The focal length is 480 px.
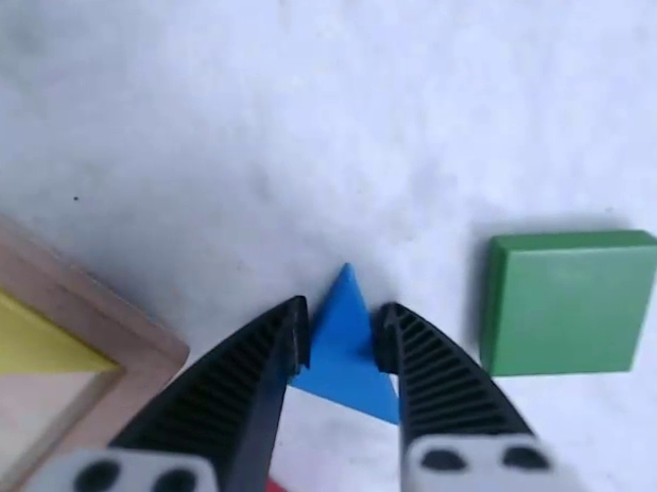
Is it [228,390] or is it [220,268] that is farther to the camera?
[220,268]

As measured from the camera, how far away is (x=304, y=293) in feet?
0.383

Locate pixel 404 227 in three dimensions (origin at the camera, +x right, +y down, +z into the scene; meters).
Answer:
(0.017, -0.004, 0.107)

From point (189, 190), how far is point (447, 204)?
0.056 meters

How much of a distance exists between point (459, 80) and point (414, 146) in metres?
0.015

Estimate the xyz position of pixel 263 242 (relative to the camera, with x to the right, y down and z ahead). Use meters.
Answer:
(-0.015, -0.001, 0.110)

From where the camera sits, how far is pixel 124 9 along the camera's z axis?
0.089 meters

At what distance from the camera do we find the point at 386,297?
117 millimetres

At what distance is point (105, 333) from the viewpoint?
0.344ft

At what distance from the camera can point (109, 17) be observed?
90mm

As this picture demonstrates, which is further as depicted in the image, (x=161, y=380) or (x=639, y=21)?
(x=161, y=380)

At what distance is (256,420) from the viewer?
9.1cm

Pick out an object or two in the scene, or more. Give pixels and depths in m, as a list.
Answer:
- small triangle (344, 351): 0.121 m

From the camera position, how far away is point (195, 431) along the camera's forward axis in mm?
85

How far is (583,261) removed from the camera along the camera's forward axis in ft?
0.336

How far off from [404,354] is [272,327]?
30 mm

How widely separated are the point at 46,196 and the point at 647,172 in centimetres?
13.0
